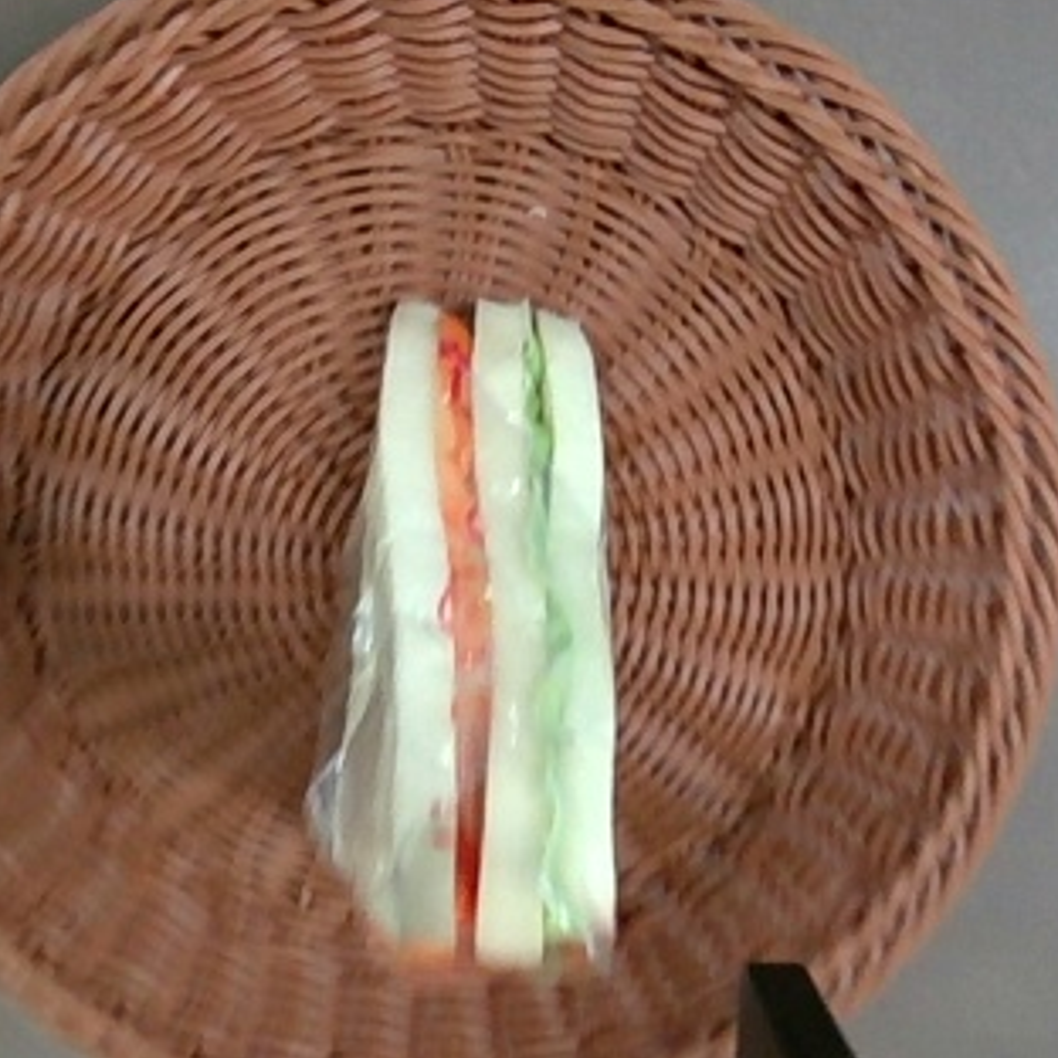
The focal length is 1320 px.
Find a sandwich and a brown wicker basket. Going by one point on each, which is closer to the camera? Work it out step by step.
Sandwich: pixel (462, 798), depth ≈ 25.5 cm
Brown wicker basket: pixel (86, 456), depth ≈ 34.0 cm
Depths: 25.5 < 34.0
Answer: sandwich
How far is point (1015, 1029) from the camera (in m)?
0.385
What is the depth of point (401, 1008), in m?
0.350
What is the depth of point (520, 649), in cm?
27.0
